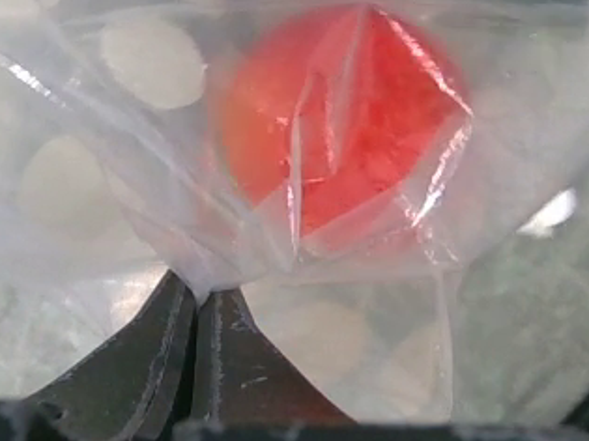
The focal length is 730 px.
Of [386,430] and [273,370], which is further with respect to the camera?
[273,370]

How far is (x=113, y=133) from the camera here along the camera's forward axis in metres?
0.261

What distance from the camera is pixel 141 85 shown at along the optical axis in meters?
0.259

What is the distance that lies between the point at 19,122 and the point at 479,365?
0.746ft

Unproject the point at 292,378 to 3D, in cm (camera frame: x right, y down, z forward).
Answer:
(0.0, 1.9, 8.9)

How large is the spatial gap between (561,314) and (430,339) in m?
0.067

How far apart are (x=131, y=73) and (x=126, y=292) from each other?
8.7 centimetres

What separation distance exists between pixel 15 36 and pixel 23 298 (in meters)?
0.101

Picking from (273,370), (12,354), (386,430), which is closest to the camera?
(386,430)

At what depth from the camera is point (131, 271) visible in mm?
283

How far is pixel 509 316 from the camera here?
341 millimetres

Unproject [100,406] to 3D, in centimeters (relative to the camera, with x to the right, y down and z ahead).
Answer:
(-2.1, 2.0, 7.7)

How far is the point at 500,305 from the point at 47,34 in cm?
22.4

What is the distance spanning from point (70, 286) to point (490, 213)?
17.3 centimetres

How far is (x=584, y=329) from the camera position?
354 mm

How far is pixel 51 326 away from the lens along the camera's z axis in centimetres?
28.7

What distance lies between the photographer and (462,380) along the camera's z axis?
34.4cm

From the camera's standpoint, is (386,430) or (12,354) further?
(12,354)

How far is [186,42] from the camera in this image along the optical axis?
25.9 centimetres

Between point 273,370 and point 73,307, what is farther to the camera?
point 73,307

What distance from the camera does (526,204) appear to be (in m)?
0.318

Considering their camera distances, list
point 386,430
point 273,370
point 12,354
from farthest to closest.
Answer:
point 12,354
point 273,370
point 386,430

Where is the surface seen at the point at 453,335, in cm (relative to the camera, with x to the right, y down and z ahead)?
(7.0, 5.1, 33.6)
